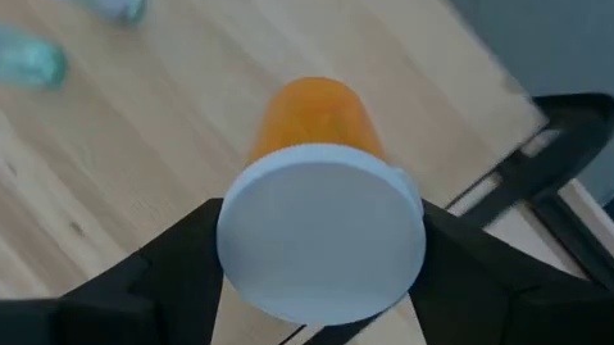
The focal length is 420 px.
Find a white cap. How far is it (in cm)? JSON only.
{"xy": [321, 213], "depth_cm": 8.6}
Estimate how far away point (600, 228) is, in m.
0.335
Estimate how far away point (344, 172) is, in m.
0.082
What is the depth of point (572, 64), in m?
1.196
